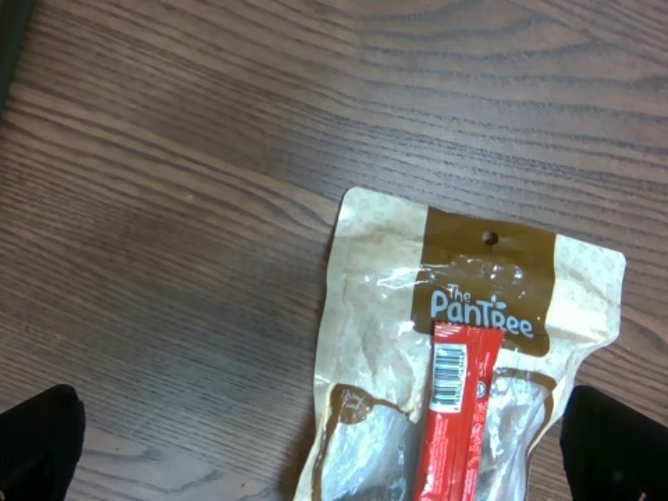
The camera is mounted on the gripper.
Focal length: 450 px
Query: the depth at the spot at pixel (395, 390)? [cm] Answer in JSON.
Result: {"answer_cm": 22.6}
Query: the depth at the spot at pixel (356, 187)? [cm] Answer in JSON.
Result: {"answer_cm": 23.3}
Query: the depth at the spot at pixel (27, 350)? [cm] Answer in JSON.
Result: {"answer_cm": 23.3}
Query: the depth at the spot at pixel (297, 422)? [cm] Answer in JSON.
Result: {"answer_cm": 24.7}
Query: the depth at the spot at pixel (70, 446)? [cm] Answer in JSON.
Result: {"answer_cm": 8.8}
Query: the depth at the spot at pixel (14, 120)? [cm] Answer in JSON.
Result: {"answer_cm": 21.8}
